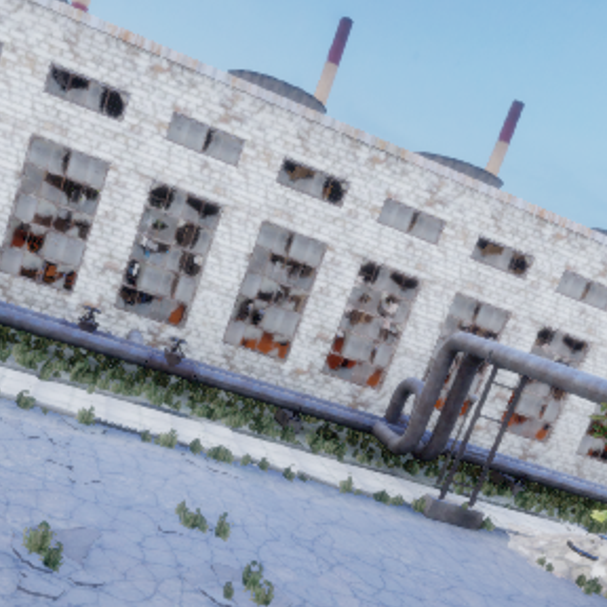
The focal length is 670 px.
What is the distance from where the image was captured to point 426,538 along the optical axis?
17285 mm

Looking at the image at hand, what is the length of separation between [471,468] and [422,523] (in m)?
9.81

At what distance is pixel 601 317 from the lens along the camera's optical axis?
1255 inches

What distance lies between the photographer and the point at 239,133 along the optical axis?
87.5 ft

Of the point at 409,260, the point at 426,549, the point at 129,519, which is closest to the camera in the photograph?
the point at 129,519

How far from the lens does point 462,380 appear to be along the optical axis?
22.3m

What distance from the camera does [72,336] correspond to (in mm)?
21551

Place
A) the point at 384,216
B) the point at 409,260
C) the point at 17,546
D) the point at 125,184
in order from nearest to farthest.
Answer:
the point at 17,546, the point at 125,184, the point at 409,260, the point at 384,216

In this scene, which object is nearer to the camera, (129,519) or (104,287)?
(129,519)

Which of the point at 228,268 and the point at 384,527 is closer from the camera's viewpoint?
the point at 384,527

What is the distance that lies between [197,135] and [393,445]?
996 inches

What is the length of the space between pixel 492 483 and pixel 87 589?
65.8 feet

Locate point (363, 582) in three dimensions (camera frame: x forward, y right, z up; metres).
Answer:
(12.97, 1.20, -5.61)

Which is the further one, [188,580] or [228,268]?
[228,268]

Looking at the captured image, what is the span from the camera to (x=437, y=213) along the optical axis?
29.2 metres

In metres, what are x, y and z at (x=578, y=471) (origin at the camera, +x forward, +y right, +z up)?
(32.74, 13.22, -8.23)

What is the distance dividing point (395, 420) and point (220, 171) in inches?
461

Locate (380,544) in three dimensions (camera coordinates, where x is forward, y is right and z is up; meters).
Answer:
(15.53, 1.82, -5.76)

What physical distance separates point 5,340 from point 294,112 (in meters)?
13.6

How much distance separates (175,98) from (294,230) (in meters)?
6.60

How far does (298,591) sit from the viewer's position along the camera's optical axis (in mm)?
11556

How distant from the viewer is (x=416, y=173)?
94.2 feet

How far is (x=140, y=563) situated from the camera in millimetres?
10471
